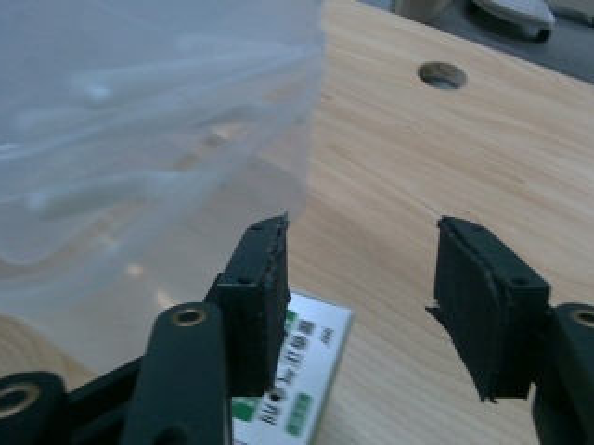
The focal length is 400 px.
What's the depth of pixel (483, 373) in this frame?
around 0.076 m

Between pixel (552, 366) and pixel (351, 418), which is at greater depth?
pixel (351, 418)

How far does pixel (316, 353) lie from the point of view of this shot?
around 0.126 m

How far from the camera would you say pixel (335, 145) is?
around 0.326 m

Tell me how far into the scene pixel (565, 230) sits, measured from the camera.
around 0.270 m

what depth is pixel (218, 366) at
around 0.057 m

